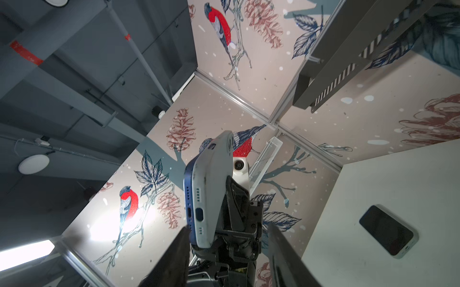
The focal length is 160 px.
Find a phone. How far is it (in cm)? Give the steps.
Position in the image: (390, 231)
Edge pixels: (378, 241), (397, 219)
Apparent size = √((397 − 378)² + (241 − 219)²) = 29 px
Actual size ≈ 7.2 cm
Depth = focal length × actual size / apparent size = 160 × 7.2 / 29 = 39.7 cm
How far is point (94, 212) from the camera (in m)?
0.776
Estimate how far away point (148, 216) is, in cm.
78.5
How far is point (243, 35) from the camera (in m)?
0.604
